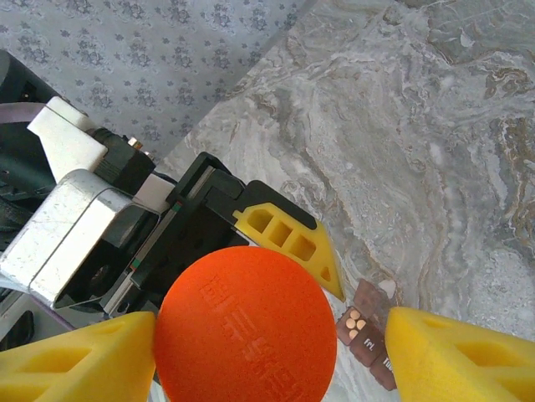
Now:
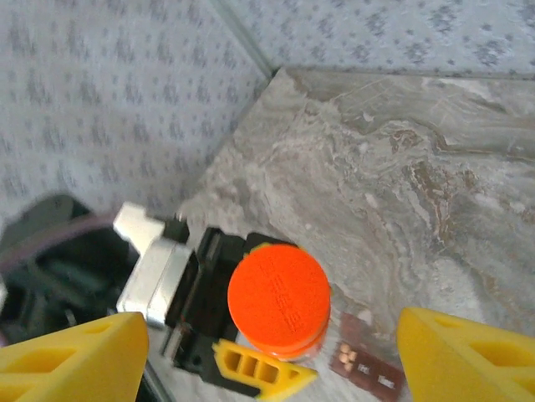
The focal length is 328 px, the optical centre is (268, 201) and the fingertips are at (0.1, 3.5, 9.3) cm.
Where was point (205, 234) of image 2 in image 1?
[192, 165]
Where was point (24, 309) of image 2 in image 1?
out of view
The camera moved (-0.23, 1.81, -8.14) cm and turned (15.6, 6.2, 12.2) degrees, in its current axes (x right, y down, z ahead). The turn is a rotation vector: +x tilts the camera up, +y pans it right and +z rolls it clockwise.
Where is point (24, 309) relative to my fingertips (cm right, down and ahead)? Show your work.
In image 1: out of view, so can't triangulate
Depth ≈ 21.5 cm
Right of the camera ≈ -16.2 cm
Down from the camera ≈ 7.2 cm
From the fingertips = (right, down, depth) - fingertips = (-16.2, 7.2, 21.5) - (0.1, 3.5, 9.3) = (-16.3, 3.7, 12.2) cm
Is that point where the fingertips would close? no
